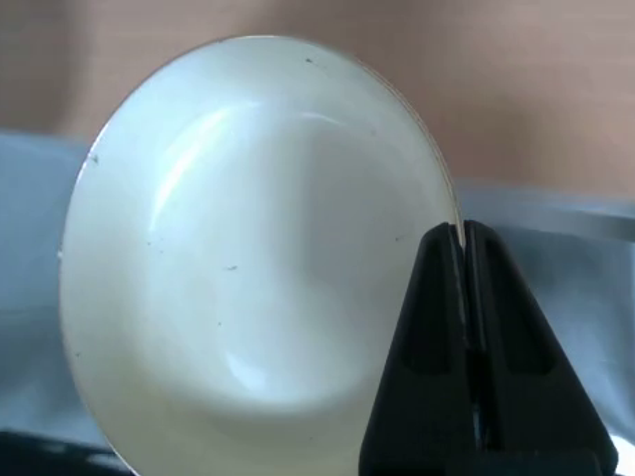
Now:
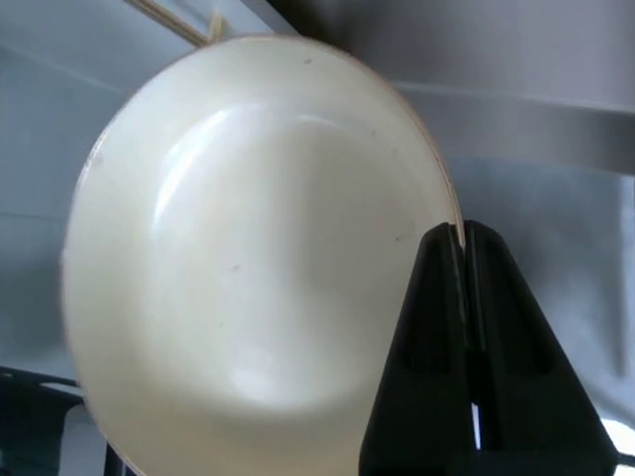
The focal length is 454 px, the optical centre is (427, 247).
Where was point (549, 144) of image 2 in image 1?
[566, 215]
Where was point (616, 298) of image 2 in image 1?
[633, 348]
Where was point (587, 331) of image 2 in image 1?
[608, 379]
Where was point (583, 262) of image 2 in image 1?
[601, 315]
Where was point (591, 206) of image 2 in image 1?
[607, 264]
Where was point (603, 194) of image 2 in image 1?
[618, 253]
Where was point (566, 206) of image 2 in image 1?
[584, 264]
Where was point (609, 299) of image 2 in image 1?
[627, 349]
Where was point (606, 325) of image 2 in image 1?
[625, 374]
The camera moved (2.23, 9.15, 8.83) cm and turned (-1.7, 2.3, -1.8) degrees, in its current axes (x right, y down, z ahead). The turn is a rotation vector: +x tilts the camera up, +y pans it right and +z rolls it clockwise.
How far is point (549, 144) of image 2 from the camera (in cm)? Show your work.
Match in image 1: (566, 215)
Lens distortion: small
Without the rotation = (566, 215) rotated by (1.7, -2.3, 1.8) degrees = (548, 206)
Shift in y = 206 − 144 = 62 px
Pixels from centre = 206 − 247 = -41 px
Depth = (focal length × move down − pixels from centre × move ahead) / shift = (454 × 9.15 − (-41) × 8.83) / 62 = (4154.1 − (-362.03)) / 62 = 4516.13 / 62 = 72.8 cm
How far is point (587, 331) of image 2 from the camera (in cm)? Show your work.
Match in image 1: (608, 379)
Lens distortion: small
Without the rotation = (608, 379) rotated by (1.7, -2.3, 1.8) degrees = (582, 368)
Shift in y = 368 − 331 = 37 px
Pixels from centre = 368 − 247 = 121 px
Depth = (focal length × move down − pixels from centre × move ahead) / shift = (454 × 9.15 − 121 × 8.83) / 37 = (4154.1 − 1068.43) / 37 = 3085.67 / 37 = 83.4 cm
